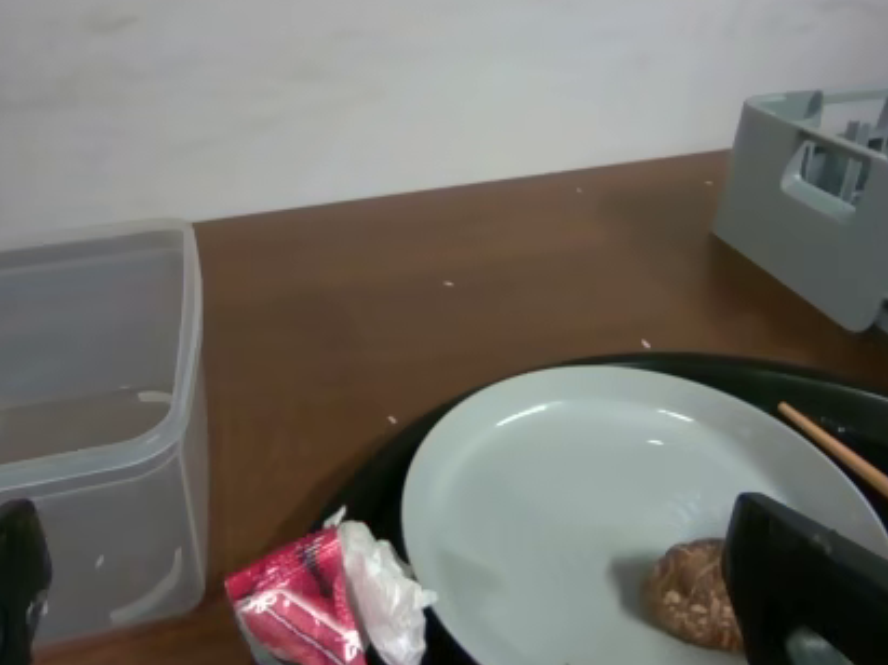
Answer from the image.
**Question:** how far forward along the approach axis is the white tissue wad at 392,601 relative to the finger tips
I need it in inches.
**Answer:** 3.7

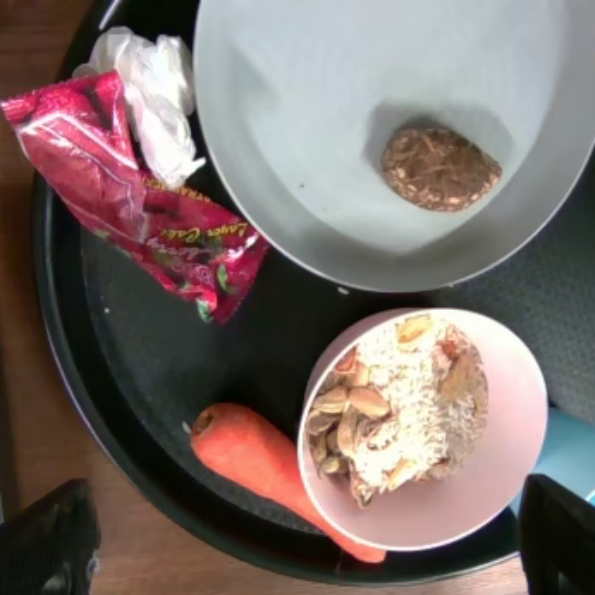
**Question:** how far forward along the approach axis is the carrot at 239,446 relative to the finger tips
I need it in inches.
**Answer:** 5.0

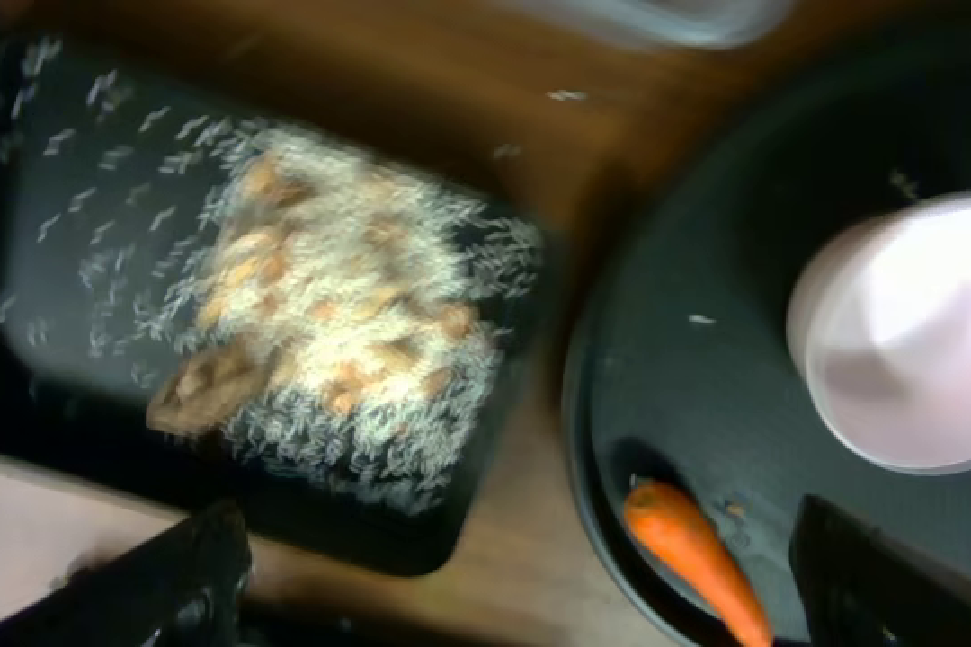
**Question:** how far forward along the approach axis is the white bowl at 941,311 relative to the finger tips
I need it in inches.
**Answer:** 7.2

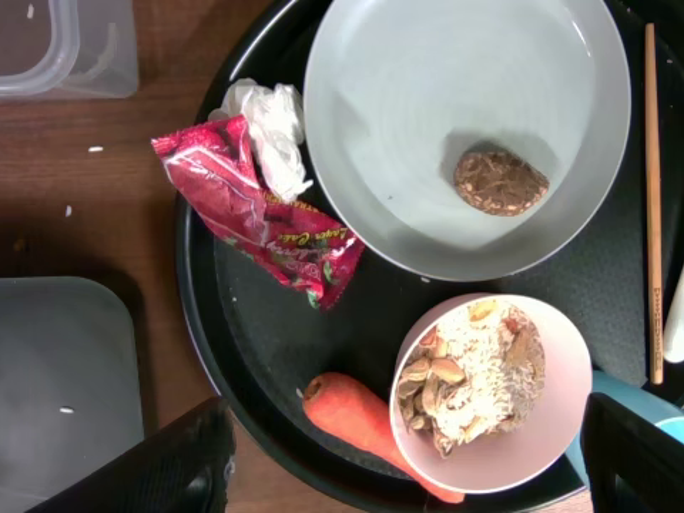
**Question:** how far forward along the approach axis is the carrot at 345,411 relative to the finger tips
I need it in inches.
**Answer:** 4.8

